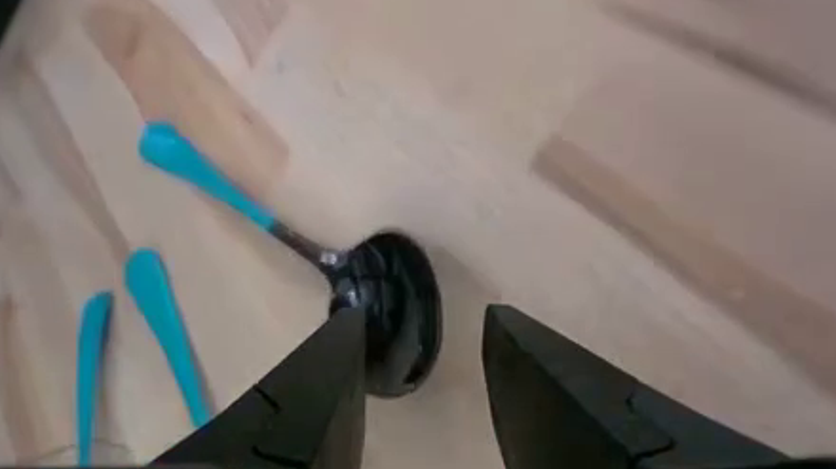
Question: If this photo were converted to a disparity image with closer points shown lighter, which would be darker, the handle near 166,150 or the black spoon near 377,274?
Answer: The handle.

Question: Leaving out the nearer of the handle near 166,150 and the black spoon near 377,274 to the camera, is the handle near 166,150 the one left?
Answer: Yes.

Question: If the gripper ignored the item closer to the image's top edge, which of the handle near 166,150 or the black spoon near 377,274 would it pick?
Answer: The black spoon.

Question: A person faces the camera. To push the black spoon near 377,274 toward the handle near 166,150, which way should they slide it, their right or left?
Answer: Right.

